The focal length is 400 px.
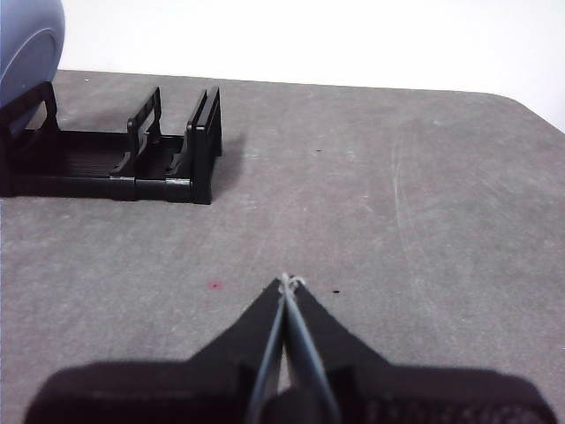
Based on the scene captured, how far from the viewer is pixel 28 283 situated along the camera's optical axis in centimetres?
28.2

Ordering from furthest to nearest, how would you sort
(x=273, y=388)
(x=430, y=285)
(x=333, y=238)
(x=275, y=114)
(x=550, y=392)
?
(x=275, y=114), (x=333, y=238), (x=430, y=285), (x=550, y=392), (x=273, y=388)

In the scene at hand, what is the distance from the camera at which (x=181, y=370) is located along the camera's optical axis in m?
0.056

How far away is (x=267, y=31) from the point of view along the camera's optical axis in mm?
693

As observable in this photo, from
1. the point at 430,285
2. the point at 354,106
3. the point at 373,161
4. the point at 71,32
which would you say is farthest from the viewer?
the point at 71,32

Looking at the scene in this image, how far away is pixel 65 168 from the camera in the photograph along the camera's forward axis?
0.408 meters

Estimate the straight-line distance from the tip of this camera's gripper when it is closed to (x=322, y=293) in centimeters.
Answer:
16.5

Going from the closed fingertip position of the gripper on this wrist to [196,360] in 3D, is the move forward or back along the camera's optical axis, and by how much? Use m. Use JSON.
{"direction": "back", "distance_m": 0.056}

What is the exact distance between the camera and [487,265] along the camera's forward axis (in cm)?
33.1

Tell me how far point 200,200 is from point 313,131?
231 mm

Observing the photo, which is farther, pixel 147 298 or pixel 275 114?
pixel 275 114

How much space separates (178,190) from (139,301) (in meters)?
0.131

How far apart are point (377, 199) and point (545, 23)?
52.1 cm

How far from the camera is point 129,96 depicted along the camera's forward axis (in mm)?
621

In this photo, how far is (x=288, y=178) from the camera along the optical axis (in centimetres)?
43.6

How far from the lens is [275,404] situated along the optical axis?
8.4cm

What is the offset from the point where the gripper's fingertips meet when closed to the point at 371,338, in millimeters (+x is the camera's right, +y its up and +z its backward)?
(54, -58, -128)

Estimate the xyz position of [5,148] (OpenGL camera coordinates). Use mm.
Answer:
(-253, 55, -355)

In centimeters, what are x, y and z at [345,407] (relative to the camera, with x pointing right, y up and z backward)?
(0.9, -3.1, -6.2)

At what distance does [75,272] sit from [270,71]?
54.4 centimetres

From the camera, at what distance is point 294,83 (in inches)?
28.98

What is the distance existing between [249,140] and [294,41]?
0.941 feet

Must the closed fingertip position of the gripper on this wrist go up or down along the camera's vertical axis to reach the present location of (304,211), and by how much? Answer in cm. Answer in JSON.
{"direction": "up", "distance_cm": 2.5}

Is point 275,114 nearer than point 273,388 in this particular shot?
No

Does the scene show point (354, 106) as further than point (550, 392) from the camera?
Yes

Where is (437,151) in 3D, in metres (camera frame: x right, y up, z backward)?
(0.191, 0.077, -0.517)

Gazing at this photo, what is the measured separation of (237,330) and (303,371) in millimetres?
19
